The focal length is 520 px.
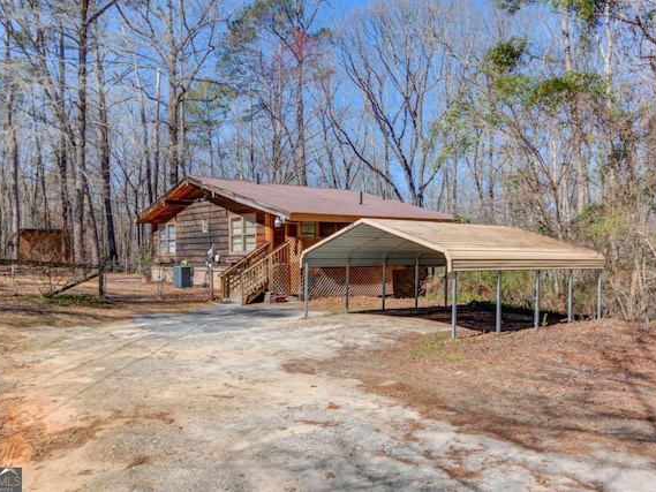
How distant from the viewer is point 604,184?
10834mm

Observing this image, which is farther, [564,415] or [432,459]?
[564,415]

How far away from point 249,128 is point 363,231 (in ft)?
85.0

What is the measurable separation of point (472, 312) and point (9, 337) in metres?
10.0

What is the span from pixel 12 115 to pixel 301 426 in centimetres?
2745

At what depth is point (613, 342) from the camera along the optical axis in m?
7.94

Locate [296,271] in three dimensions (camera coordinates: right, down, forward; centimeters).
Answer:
(-92, 75, 1534)

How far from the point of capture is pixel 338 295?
15.7 m

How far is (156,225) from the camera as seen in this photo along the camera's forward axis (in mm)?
21633

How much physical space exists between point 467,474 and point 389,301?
1232cm

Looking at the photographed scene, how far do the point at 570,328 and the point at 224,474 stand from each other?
7.56 meters

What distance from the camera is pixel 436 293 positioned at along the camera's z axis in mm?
17032

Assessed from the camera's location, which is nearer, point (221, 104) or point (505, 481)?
point (505, 481)

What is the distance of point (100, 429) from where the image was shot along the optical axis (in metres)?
4.34

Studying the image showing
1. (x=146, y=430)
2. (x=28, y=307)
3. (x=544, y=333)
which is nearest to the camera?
(x=146, y=430)

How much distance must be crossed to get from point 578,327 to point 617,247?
2216mm

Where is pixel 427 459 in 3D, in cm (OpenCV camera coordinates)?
(71, 153, 375)

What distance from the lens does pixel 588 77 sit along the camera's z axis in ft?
38.0

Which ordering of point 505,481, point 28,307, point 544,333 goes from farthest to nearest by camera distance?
point 28,307, point 544,333, point 505,481

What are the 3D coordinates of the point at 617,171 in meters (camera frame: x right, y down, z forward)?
(5.79, -1.50, 10.55)

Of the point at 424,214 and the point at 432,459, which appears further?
the point at 424,214

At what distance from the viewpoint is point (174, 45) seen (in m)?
22.6

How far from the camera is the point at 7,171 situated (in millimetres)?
34457
